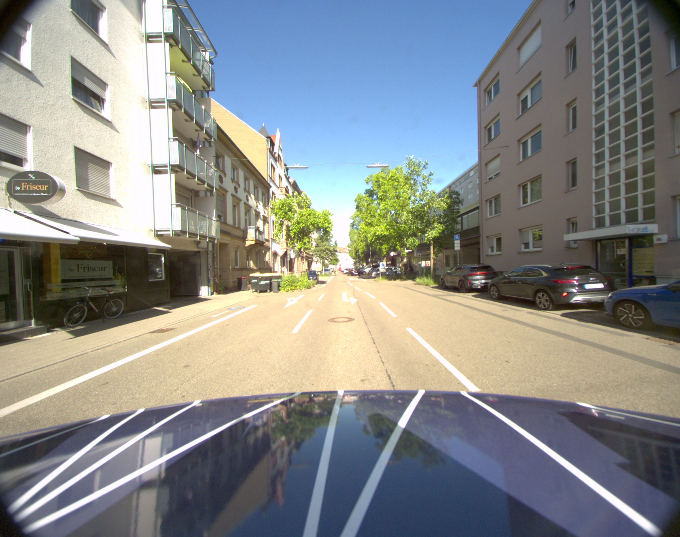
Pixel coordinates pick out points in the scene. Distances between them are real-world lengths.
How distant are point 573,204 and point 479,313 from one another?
8330 millimetres

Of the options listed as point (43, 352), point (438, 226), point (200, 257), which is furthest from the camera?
point (438, 226)

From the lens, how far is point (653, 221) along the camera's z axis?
8590 millimetres

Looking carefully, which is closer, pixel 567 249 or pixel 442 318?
pixel 442 318

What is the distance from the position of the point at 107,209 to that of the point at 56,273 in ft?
8.79

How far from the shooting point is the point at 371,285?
21.2 m

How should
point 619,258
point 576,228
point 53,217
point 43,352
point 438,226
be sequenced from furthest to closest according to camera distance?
1. point 438,226
2. point 576,228
3. point 619,258
4. point 53,217
5. point 43,352

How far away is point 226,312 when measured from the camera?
33.6ft

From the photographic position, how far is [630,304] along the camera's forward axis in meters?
5.40

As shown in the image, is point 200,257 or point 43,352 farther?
point 200,257

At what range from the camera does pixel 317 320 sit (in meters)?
7.73

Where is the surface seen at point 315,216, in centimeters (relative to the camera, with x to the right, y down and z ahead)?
(-192, -414, 1807)

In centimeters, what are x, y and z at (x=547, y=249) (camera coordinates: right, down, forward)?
(1102, -116, 1276)

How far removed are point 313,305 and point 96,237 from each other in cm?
753

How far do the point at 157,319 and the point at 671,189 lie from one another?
18298mm

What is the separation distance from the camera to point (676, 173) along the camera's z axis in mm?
7735

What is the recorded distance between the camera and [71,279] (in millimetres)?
7194

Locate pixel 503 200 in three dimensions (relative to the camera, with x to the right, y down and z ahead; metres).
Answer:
(10.96, -4.75, 16.13)

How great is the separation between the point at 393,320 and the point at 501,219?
1398 centimetres

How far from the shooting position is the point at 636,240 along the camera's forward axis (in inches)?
355

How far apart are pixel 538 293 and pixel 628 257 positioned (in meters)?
4.81

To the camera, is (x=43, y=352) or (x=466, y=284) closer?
(x=43, y=352)

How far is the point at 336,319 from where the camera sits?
303 inches
